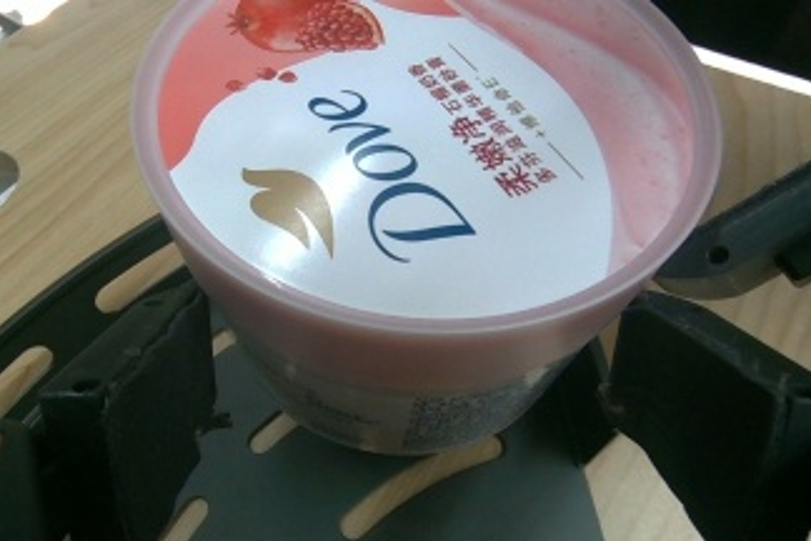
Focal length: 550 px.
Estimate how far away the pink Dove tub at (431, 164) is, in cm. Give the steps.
Real size: about 6.4 cm
Edges: (171, 226), (692, 226)
Size in the image = 692 - 171 = 521 px
Depth = focal length * real size / size in the image = 550 * 6.4 / 521 = 6.8 cm
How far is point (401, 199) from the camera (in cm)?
6.8
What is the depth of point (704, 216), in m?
0.21
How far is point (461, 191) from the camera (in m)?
0.07
